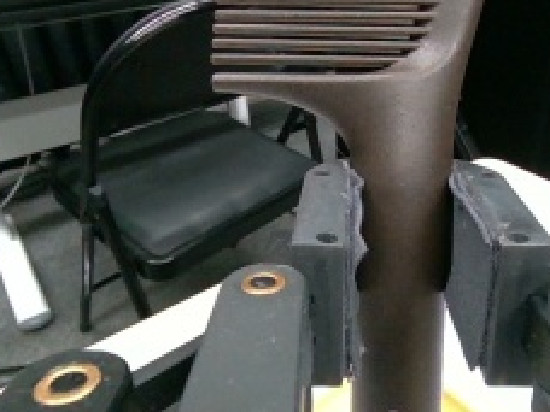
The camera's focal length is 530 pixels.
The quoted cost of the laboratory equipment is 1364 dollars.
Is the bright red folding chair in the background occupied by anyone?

The folding chair in the background is black rather than bright red, and no one is seen sitting on it.

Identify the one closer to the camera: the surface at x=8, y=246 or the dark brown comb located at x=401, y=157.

dark brown comb located at x=401, y=157

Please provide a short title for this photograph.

Robot gripper holding a brown comb

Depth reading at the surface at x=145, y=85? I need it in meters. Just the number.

0.698

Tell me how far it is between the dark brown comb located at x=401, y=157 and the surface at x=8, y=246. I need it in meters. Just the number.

1.588

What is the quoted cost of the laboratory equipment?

The quoted cost of the laboratory equipment is 1364 dollars.

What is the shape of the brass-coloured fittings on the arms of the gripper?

The brass-coloured fittings are ring-shaped.

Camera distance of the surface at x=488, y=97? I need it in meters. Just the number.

1.363

